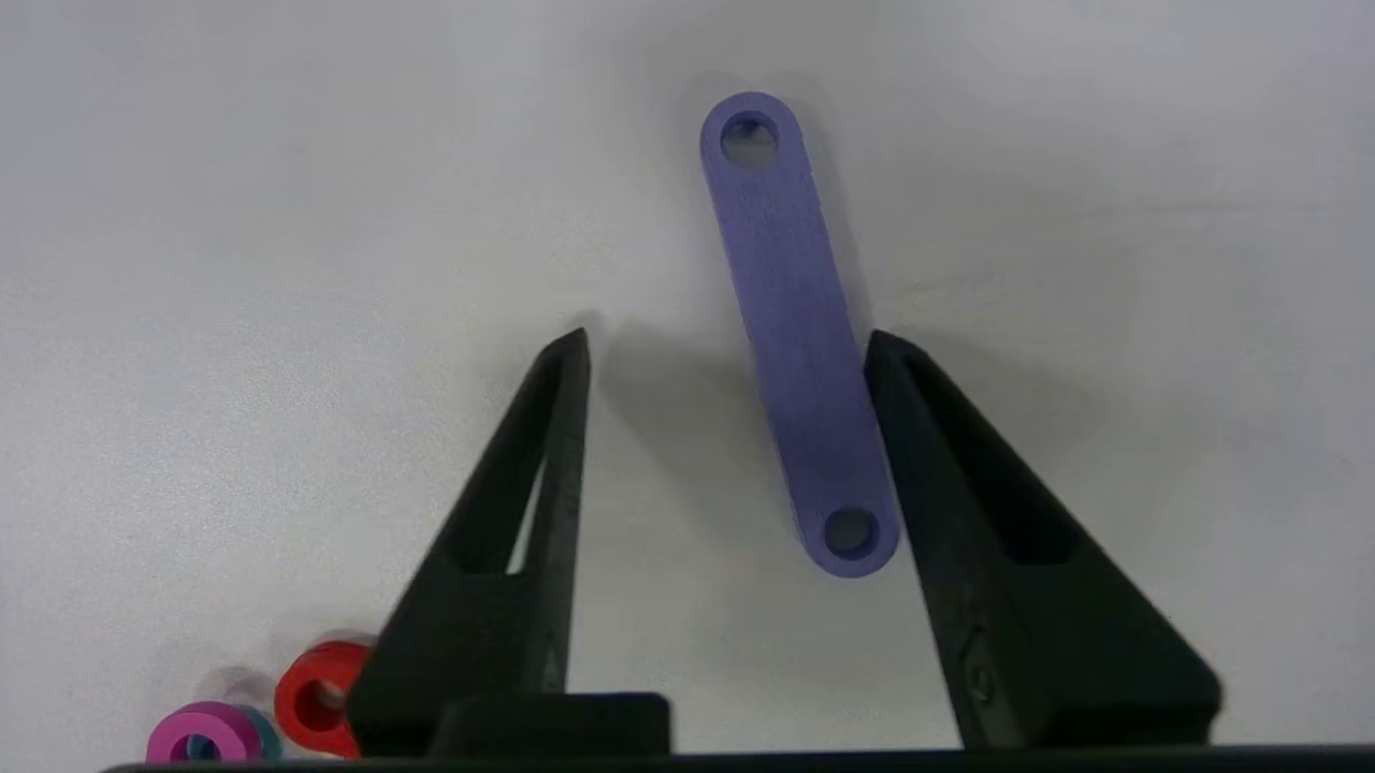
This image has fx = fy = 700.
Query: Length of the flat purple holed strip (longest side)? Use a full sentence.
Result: The maximum extent of the flat purple holed strip is roughly 3.5 inches.
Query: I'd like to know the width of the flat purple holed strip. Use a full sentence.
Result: From the image, the width of the flat purple holed strip is estimated at 0.7 inches.
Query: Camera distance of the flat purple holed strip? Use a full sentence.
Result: The range from the camera to the flat purple holed strip is 4.9 inches.
